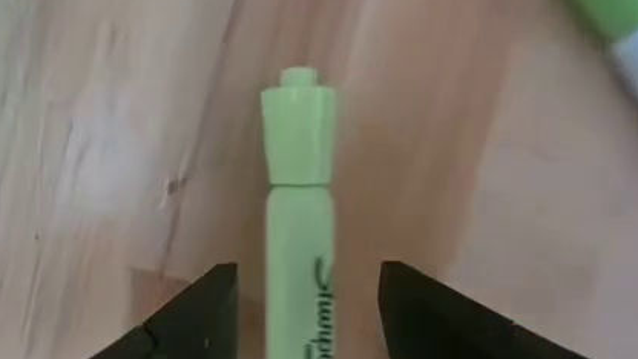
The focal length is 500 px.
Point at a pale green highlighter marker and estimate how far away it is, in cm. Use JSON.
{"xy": [298, 103], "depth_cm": 11.8}
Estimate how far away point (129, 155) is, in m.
0.130
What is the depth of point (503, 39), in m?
0.136
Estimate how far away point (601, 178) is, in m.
0.140
